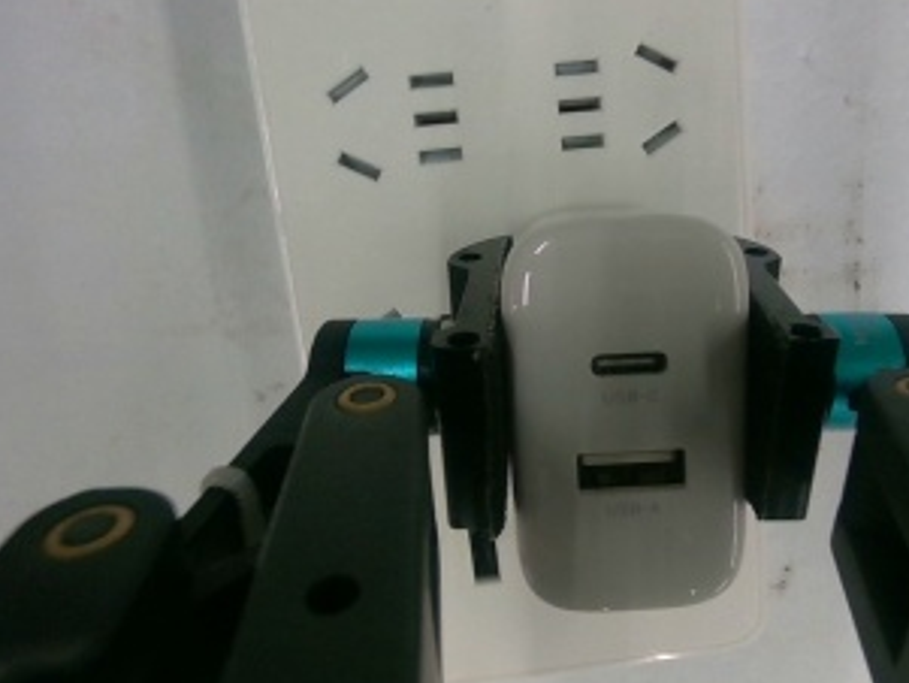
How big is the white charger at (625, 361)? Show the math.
Actual size ≈ 5.6 cm
Edges: (625, 213), (625, 608)
Size in pixels = 608 − 213 = 395 px
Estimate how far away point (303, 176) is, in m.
0.115
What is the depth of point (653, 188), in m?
0.119
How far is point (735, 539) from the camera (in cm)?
9.2
